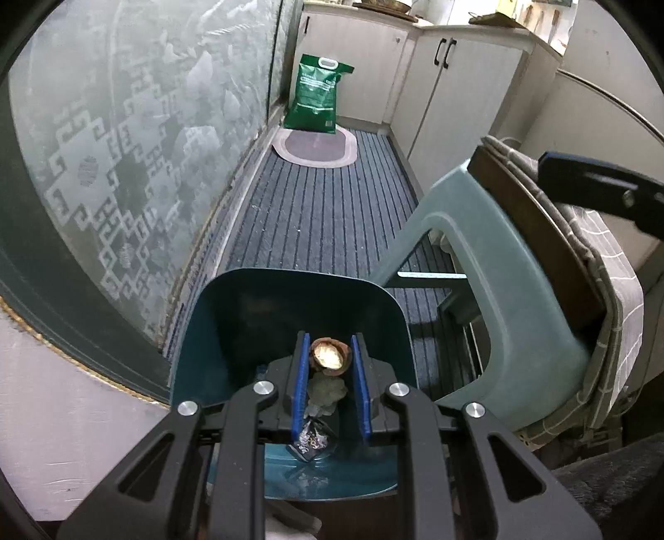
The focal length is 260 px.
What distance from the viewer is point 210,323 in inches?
10.55

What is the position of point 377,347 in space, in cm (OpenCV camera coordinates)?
(6.0, 9.1, 31.2)

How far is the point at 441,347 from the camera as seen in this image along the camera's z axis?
1.872 ft

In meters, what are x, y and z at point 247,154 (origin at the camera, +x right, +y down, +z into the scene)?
(-0.255, -0.375, 0.699)

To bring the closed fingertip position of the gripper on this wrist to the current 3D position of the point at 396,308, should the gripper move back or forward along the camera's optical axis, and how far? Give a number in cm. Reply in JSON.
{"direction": "forward", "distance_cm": 14.2}

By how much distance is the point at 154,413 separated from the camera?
22.3cm

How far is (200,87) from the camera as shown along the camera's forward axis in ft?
0.963

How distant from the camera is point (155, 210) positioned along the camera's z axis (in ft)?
0.919

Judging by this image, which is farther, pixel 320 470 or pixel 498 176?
pixel 320 470

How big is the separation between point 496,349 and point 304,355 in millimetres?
151

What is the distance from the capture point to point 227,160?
54.3 cm

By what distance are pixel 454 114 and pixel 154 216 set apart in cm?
83.3

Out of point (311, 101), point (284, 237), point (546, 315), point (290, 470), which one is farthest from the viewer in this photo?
point (311, 101)

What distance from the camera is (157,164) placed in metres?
0.255

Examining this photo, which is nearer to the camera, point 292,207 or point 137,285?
point 137,285

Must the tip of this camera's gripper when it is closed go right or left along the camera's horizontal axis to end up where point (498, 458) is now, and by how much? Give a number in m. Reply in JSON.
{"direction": "right", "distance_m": 0.050}

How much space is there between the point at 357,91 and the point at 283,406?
1459 millimetres

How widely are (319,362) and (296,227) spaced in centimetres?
64.0

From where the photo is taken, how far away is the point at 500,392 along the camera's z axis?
0.479 ft

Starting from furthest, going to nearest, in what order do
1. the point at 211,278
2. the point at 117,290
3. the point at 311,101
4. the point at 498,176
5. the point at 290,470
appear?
the point at 311,101
the point at 211,278
the point at 290,470
the point at 117,290
the point at 498,176

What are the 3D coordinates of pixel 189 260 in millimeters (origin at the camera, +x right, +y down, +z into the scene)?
(-261, -28, 424)

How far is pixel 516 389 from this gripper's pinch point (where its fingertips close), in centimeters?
14.3

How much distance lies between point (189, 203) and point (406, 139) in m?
1.006

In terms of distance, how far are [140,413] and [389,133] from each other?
1.545 m

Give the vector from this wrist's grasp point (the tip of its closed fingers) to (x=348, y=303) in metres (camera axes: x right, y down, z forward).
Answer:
(0.023, 0.000, 0.180)

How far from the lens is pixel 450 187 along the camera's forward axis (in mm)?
229

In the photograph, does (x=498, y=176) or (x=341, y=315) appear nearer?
(x=498, y=176)
